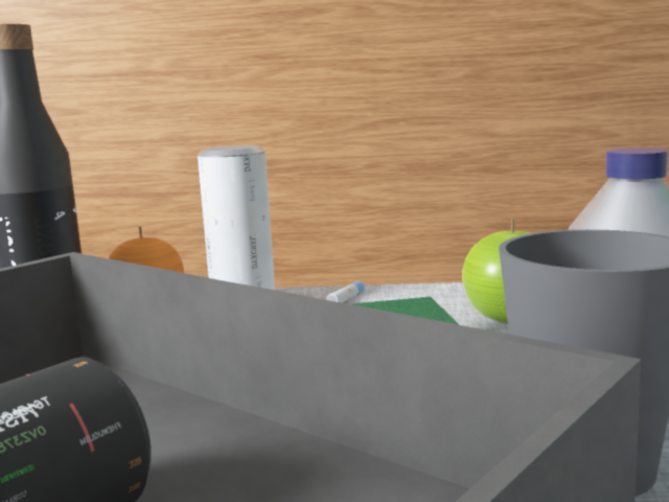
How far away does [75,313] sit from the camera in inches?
20.10

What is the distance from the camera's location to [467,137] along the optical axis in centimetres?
91.6

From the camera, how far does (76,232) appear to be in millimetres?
561

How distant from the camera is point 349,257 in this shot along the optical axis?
0.960 meters

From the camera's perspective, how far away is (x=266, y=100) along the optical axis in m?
0.922

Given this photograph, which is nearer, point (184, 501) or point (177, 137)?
point (184, 501)

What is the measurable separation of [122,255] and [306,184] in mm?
373

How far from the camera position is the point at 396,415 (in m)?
0.345

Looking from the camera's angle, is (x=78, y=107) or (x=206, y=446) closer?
(x=206, y=446)

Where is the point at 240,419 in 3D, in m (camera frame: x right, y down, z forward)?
(-0.051, 0.092, 0.406)

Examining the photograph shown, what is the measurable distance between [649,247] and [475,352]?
0.336 ft

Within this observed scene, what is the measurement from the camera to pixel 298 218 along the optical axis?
0.953 metres

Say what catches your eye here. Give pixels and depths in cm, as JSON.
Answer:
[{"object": "bottle", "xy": [30, 162], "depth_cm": 52.3}, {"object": "battery", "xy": [347, 292], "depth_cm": 62.4}, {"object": "can", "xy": [236, 214], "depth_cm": 57.4}]

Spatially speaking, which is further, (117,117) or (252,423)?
(117,117)

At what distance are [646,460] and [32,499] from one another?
0.804ft

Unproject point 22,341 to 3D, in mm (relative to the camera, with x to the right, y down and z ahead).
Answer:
(-203, 59, 483)

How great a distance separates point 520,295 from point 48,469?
0.196 m

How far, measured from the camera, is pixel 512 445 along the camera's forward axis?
0.308 metres
